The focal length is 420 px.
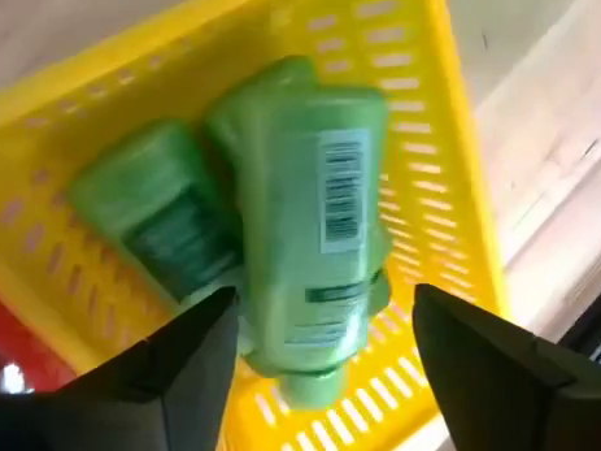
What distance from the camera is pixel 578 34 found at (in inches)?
7.65

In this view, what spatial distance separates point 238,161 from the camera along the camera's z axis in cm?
11.6

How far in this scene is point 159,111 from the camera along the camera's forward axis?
0.388 feet

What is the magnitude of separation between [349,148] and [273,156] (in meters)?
0.019

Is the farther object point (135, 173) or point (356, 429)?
point (356, 429)

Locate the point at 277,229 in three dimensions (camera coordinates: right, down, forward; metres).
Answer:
(-0.006, 0.001, 0.109)

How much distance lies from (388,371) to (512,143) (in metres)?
0.118

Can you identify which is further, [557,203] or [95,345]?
[557,203]

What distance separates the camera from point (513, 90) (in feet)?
0.616

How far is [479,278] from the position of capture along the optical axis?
0.444 feet

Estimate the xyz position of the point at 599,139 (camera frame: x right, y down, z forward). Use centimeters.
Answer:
(15.7, -4.5, 22.5)

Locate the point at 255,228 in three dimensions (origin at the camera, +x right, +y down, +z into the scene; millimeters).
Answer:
(-12, 1, 112)

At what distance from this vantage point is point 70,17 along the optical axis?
111mm

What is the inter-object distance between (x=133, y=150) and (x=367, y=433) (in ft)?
0.419

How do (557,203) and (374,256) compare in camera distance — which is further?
(557,203)

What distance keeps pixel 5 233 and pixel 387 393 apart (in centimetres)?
13.8

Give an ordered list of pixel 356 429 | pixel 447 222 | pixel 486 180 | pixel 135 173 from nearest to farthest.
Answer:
pixel 135 173
pixel 447 222
pixel 356 429
pixel 486 180

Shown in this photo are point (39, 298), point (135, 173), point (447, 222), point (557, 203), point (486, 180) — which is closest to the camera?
point (39, 298)

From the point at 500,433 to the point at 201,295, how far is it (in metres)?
0.081

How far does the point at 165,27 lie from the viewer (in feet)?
0.244

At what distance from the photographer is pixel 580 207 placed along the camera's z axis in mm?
237

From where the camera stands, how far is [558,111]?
8.05 inches
